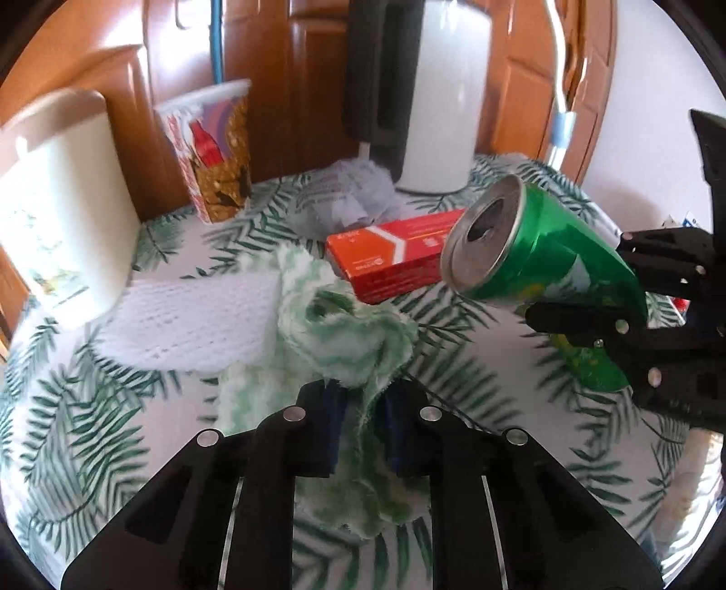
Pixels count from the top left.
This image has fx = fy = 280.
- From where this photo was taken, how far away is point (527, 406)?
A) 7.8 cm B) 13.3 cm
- B) 13.3 cm
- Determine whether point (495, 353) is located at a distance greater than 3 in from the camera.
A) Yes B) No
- A) Yes
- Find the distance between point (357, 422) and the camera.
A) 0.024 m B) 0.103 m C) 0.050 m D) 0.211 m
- B) 0.103 m
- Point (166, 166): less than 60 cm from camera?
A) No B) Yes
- B) Yes
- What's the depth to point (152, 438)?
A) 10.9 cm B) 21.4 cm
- A) 10.9 cm
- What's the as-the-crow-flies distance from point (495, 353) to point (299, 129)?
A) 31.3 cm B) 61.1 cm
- A) 31.3 cm
